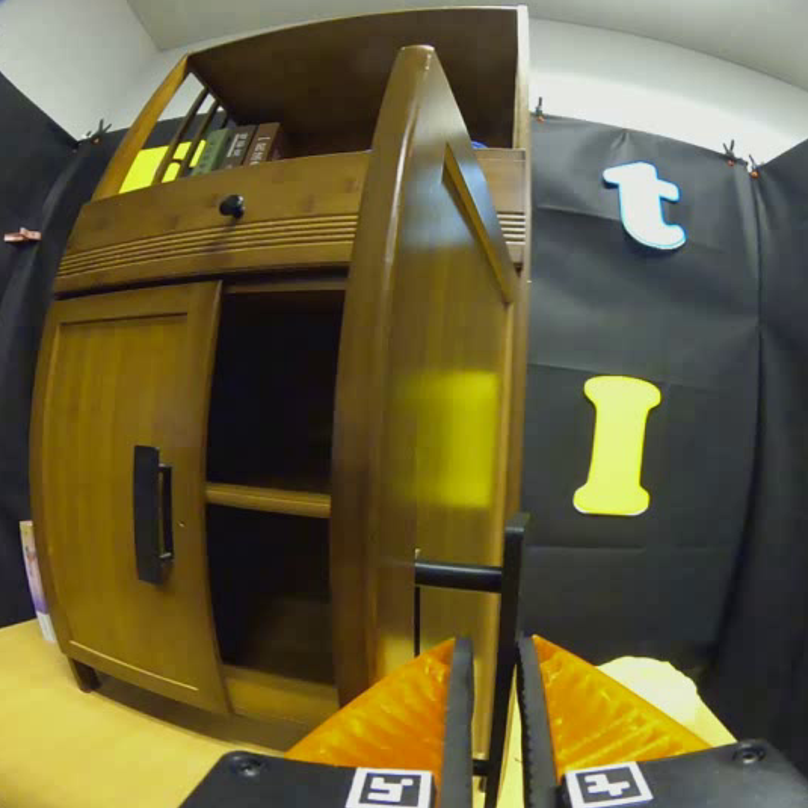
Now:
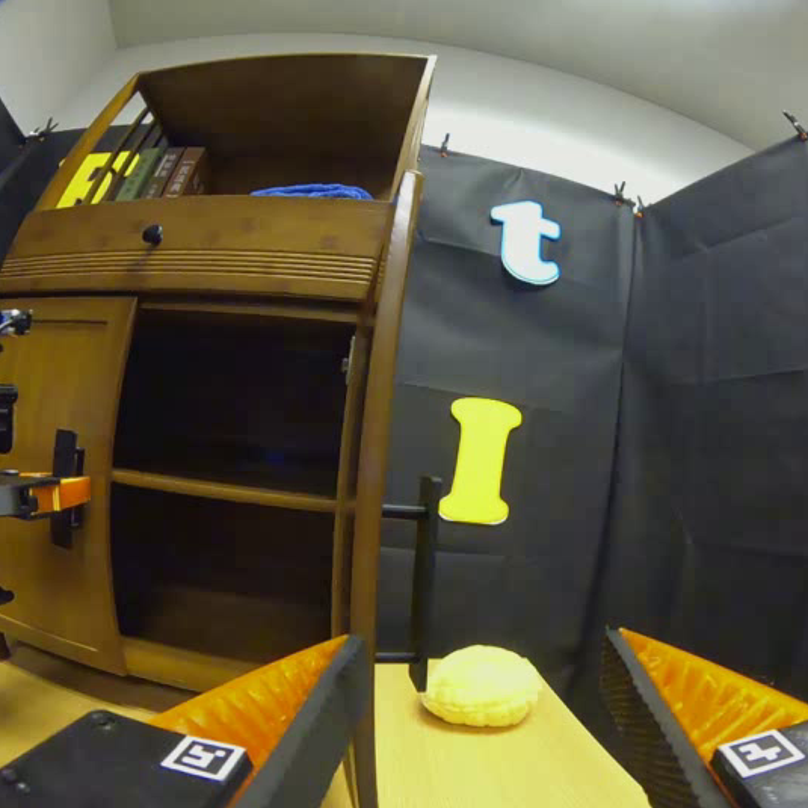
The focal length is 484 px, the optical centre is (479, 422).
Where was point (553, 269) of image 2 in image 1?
[679, 233]
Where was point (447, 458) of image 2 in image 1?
[583, 443]
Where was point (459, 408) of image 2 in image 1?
[593, 388]
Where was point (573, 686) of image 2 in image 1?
[705, 686]
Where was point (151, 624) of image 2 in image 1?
[257, 649]
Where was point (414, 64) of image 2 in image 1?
[502, 16]
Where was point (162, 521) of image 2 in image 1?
[271, 530]
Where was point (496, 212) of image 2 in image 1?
[608, 174]
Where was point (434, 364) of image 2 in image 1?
[562, 340]
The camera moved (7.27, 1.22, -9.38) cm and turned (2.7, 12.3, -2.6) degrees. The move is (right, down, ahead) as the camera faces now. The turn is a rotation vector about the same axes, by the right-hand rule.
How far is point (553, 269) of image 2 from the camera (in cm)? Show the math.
In image 1: (679, 233)
Lens distortion: too large to triangulate
Depth by eye ≈ 119.5 cm
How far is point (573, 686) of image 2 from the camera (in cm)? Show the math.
In image 1: (705, 686)
Lens distortion: too large to triangulate
Depth by eye ≈ 115.9 cm
